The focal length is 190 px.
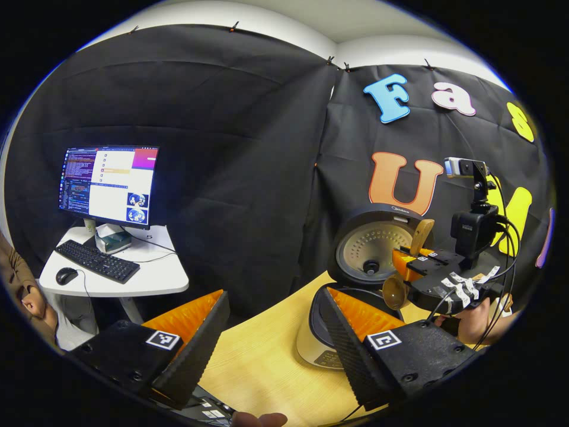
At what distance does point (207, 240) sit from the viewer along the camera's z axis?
2.628 ft

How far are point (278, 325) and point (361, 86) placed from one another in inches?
51.21

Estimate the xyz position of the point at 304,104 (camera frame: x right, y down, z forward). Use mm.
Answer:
(110, -643, 820)

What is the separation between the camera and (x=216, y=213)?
2.597ft

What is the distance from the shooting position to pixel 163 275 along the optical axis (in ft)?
1.391

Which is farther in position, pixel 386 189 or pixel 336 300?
pixel 386 189

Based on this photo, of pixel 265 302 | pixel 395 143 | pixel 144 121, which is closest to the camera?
pixel 144 121

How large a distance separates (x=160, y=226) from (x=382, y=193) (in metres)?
0.980

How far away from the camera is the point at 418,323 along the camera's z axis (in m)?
0.065

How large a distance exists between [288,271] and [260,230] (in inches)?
12.54

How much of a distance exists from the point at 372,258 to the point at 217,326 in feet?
1.244

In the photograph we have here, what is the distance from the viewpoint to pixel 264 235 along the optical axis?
34.82 inches

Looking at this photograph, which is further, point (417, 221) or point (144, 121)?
point (144, 121)

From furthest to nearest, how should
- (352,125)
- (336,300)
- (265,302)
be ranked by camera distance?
1. (265,302)
2. (352,125)
3. (336,300)

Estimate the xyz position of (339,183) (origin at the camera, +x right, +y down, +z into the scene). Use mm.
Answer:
(260, -159, 845)

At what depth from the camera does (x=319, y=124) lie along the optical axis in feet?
2.934

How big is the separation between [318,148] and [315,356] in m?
0.968

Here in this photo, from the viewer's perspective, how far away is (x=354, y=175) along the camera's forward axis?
809 millimetres

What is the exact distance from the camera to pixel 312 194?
3.084 feet

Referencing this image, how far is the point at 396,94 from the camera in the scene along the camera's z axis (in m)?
0.625

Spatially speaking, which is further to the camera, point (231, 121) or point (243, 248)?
point (243, 248)

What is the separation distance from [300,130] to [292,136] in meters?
0.061

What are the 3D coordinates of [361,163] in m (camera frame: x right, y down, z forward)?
(0.358, -0.260, 0.792)
